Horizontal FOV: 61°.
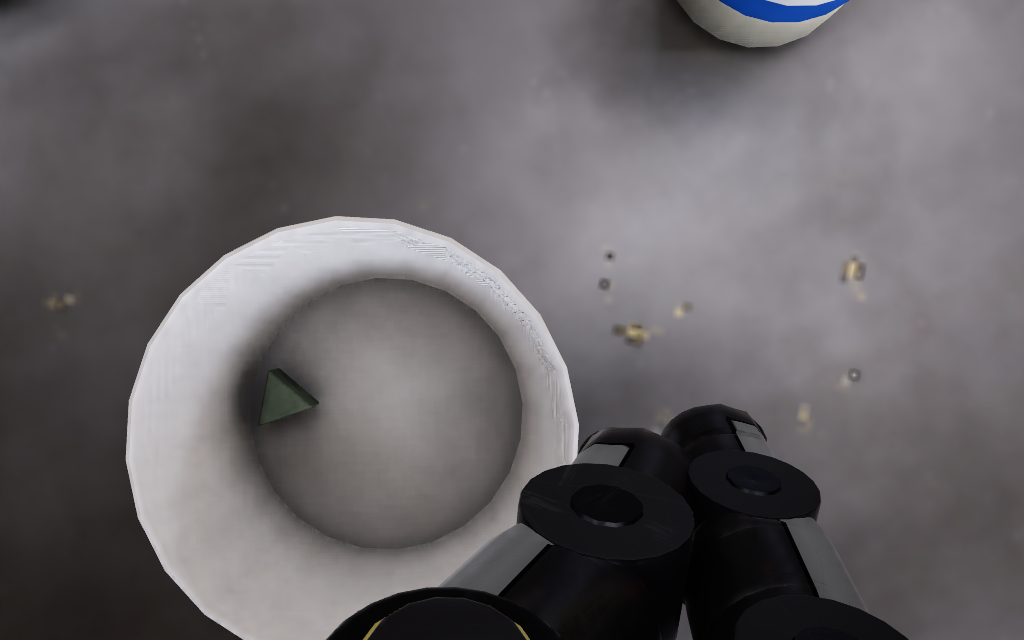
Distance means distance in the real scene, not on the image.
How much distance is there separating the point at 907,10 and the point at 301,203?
22.1cm

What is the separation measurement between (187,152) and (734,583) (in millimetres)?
248

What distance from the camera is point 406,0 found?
29.8 cm

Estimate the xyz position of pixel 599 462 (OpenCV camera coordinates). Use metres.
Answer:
(0.014, 0.023, 0.141)

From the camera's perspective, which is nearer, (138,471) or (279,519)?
(138,471)

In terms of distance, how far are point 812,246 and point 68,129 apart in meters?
0.260

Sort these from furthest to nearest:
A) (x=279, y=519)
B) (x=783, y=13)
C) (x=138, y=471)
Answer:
(x=279, y=519), (x=783, y=13), (x=138, y=471)

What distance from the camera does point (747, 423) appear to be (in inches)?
6.45

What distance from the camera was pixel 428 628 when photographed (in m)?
0.091

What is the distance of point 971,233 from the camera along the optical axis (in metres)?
0.301

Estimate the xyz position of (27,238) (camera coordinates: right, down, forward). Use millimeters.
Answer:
(-166, -28, 297)

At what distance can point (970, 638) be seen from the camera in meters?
0.301

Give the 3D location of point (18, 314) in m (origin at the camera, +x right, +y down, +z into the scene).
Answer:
(-0.170, -0.002, 0.297)

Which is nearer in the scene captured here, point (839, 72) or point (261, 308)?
point (261, 308)

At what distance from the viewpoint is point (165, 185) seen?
29.7 cm

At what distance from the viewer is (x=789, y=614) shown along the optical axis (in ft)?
0.354

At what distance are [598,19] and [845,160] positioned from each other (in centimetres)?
9.9

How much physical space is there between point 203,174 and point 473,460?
13.5 centimetres

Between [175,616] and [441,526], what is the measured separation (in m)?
0.097

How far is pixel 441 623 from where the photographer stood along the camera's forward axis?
0.092 m

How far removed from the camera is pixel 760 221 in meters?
0.300

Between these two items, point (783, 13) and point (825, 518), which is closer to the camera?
point (783, 13)

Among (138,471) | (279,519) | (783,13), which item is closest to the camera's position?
(138,471)
